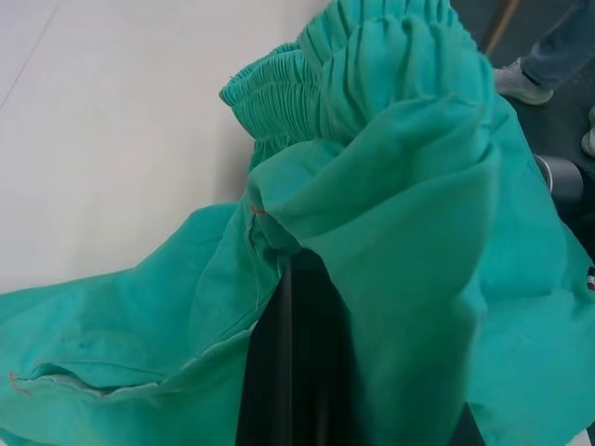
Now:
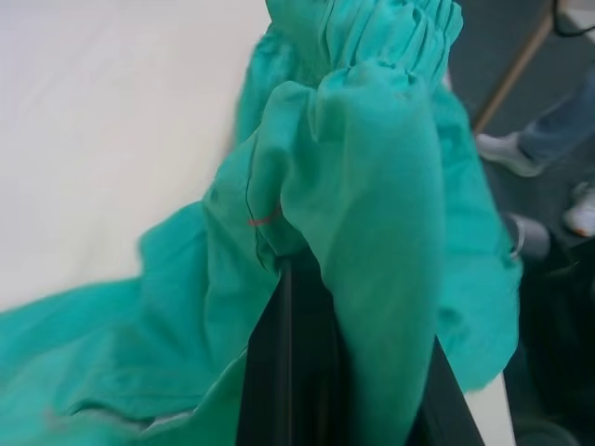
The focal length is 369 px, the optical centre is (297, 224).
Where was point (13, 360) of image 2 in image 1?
out of view
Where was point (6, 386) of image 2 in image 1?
out of view
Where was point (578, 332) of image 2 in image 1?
out of view
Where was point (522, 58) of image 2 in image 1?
out of view
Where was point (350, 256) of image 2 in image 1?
moved
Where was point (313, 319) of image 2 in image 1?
on the gripper
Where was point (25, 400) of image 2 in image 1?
out of view
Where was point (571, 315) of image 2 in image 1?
out of view
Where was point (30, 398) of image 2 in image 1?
out of view
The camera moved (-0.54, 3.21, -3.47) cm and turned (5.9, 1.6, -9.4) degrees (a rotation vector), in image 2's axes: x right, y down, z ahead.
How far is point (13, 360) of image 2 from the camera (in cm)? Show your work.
Same point in image 1: out of view, so can't triangulate
Depth by eye ~ 17.1 cm
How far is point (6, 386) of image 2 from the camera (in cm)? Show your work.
Same point in image 1: out of view, so can't triangulate
Depth by eye ~ 16.3 cm
